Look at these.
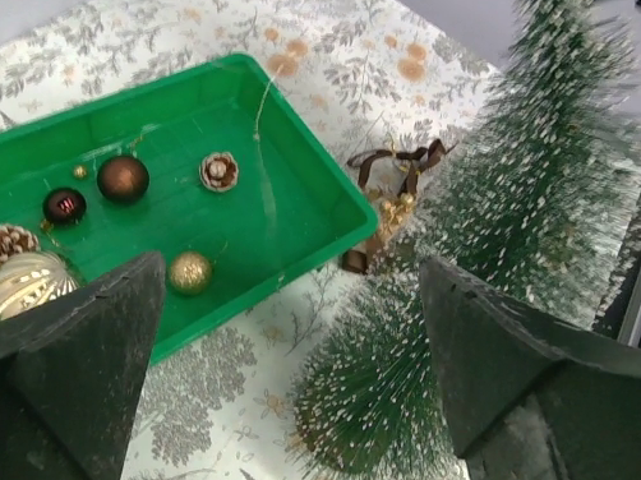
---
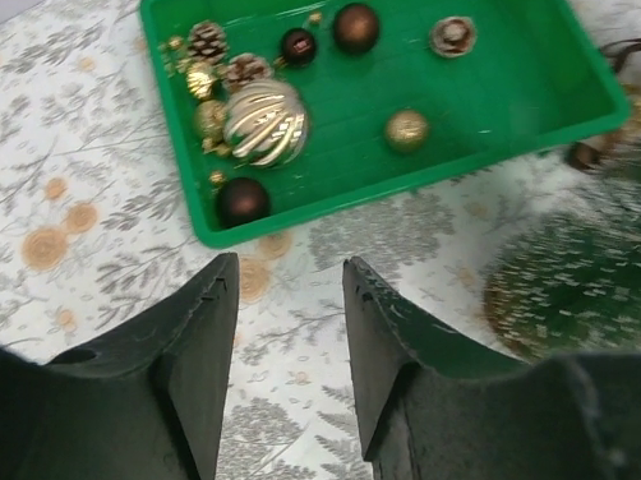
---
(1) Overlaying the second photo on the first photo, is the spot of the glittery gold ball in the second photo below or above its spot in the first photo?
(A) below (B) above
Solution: (B)
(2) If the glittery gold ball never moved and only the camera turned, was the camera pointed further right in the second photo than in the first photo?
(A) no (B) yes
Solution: (A)
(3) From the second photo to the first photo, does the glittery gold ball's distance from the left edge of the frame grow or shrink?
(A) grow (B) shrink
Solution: (B)
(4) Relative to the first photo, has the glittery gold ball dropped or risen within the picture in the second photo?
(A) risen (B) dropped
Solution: (A)
